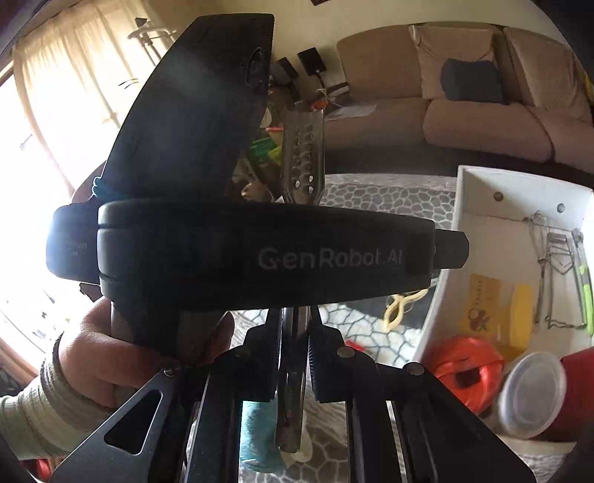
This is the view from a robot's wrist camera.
Let me know the depth of the surface at (142,316). Answer in a sentence.
Answer: The camera is 0.072 m from the surface at (142,316).
I'm wondering how far the surface at (395,184) is from the surface at (438,207). Tell me briefly.
Answer: Around 0.137 m.
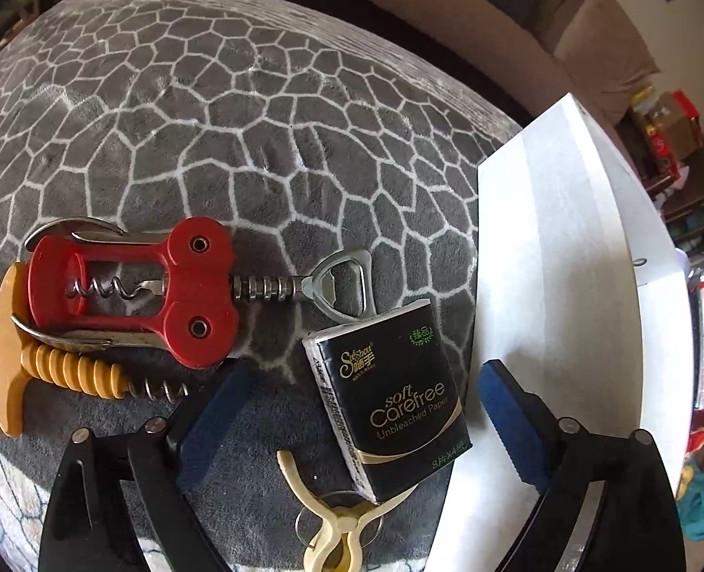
Let me know the depth of the surface at (201,55). Answer in a sentence.
Answer: The camera is 0.136 m from the surface at (201,55).
I'm wondering how far the surface at (540,196) is from the surface at (543,188). Tell me briefly.
Answer: Around 0.005 m.
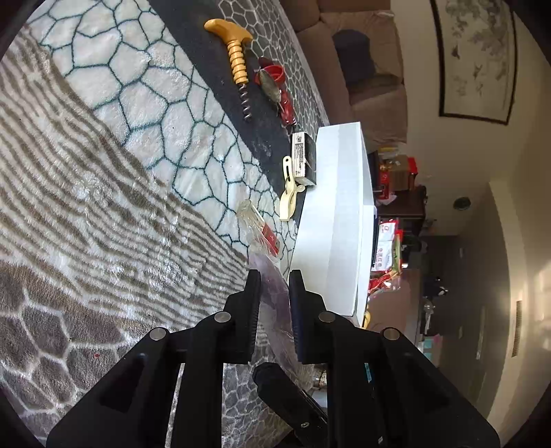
Let me know the depth of the surface at (347,97). Answer in a sentence.
Answer: The camera is 1.119 m from the surface at (347,97).
I'm wondering how far the surface at (146,307) is from the surface at (247,187). Tell me briefly.
Answer: Around 0.141 m.
